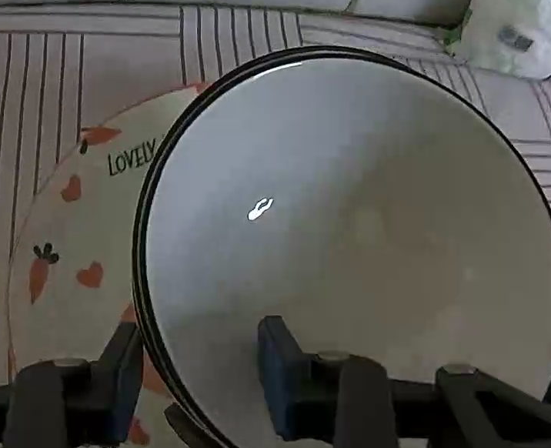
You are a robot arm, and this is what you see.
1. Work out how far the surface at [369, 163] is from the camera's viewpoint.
174 millimetres
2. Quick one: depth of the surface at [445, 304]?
179 millimetres
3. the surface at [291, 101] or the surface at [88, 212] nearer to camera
the surface at [291, 101]
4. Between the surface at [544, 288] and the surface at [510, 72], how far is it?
255 millimetres
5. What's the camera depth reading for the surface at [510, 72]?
366 millimetres
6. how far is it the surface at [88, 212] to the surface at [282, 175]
92 millimetres
